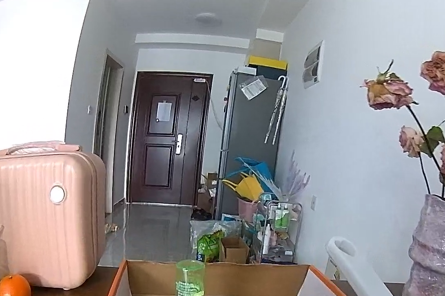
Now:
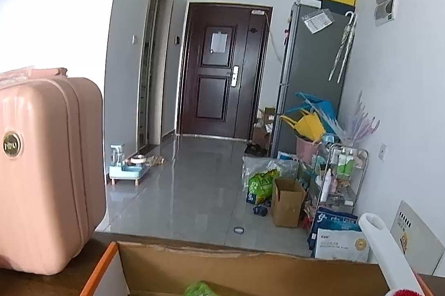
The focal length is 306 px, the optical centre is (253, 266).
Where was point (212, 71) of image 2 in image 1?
[158, 139]
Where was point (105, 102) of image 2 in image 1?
hidden
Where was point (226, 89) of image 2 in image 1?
[171, 157]
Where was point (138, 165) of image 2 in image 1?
hidden
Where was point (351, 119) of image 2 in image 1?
[286, 177]
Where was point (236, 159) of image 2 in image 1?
[183, 224]
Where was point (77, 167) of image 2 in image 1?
[95, 214]
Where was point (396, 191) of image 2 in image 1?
[327, 236]
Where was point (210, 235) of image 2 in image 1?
hidden
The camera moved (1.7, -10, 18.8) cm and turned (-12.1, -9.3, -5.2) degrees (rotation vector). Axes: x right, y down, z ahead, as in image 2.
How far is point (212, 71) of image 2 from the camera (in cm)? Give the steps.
Match in image 1: (158, 139)
Lens distortion: too large to triangulate
Estimated depth ≈ 371.9 cm
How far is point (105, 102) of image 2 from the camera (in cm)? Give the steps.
Match in image 1: hidden, so can't triangulate
Estimated depth ≈ 208.5 cm
